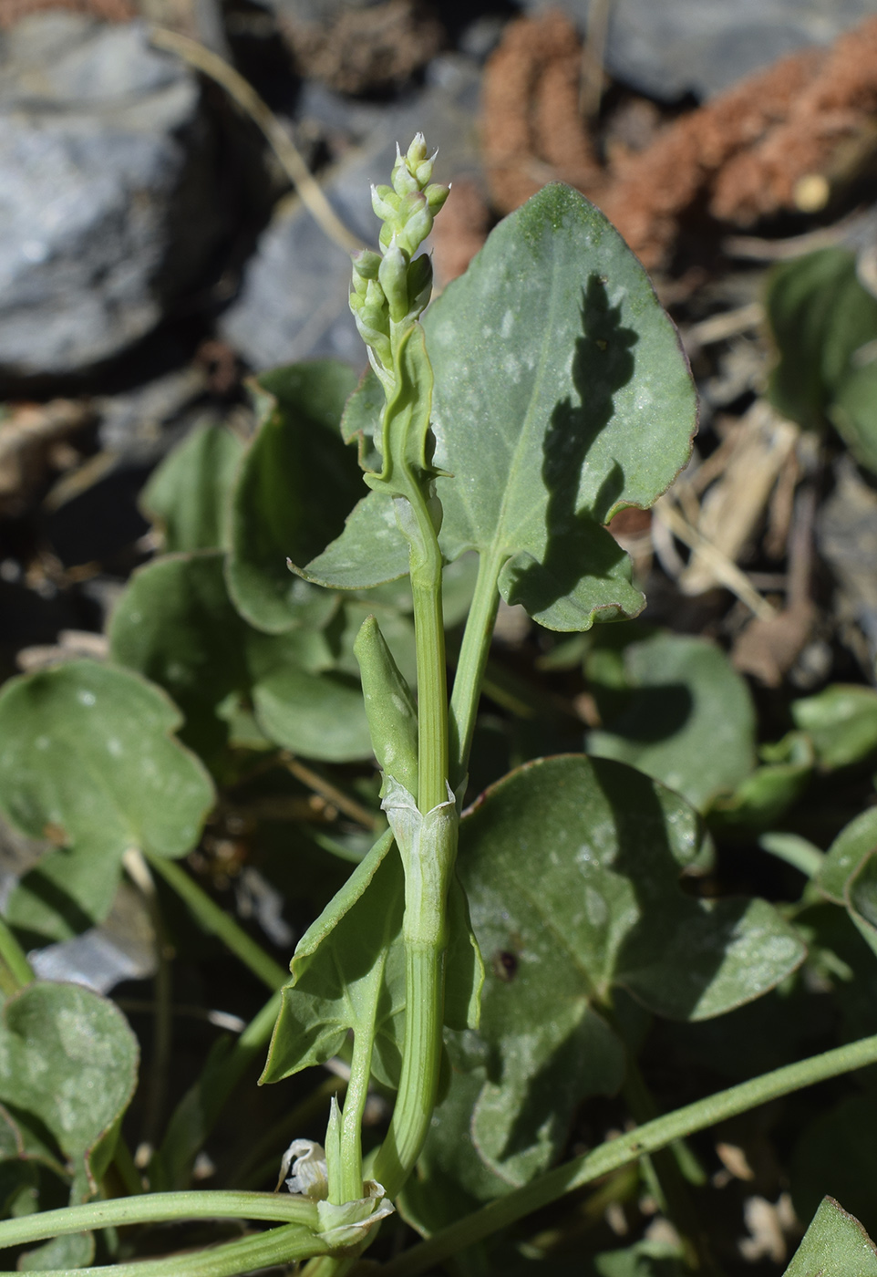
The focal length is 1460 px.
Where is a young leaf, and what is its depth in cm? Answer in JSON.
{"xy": [544, 415], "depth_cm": 12.3}
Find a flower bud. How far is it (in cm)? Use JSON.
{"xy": [395, 281], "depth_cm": 9.6}
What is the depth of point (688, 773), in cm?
17.6
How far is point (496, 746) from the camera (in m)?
0.174
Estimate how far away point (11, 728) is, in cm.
16.2
